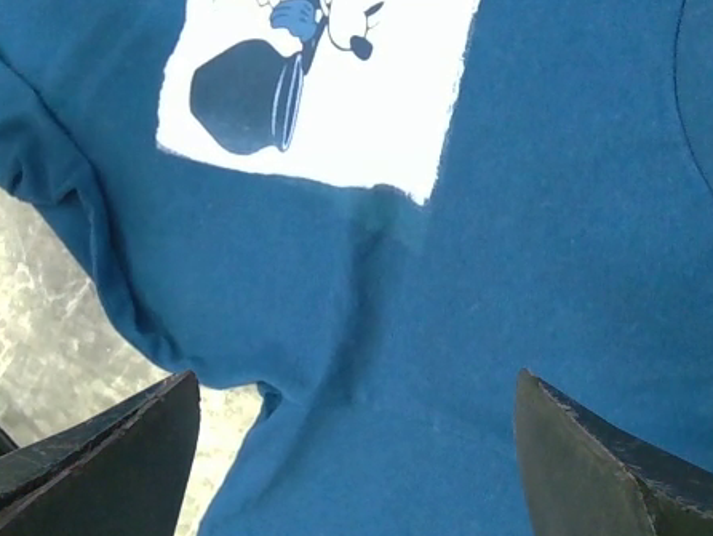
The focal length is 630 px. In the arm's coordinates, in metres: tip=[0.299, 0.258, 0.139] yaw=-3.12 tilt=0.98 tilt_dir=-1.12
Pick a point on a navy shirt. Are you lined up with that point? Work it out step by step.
Navy shirt: at (365, 173)
Where the gripper would land, going straight down: (527, 352)
Error right in the image ≈ -0.075 m
Error up in the image ≈ 0.079 m
Image right, in the arm's axes = (cos(yaw), sin(yaw)) = (cos(-3.12), sin(-3.12)) = (-1.000, -0.022)
Image up, in the arm's axes = (-sin(yaw), cos(yaw)) = (0.022, -1.000)
Move = error right × image right + error up × image up = -0.075 × (-1.000, -0.022) + 0.079 × (0.022, -1.000) = (0.077, -0.077) m
New position = tip + move = (0.299, 0.258) + (0.077, -0.077) = (0.376, 0.181) m
Length of the move = √(0.077² + (-0.077)²) = 0.109 m
Lined up (within 0.02 m)? 0.109 ≥ 0.02, so no
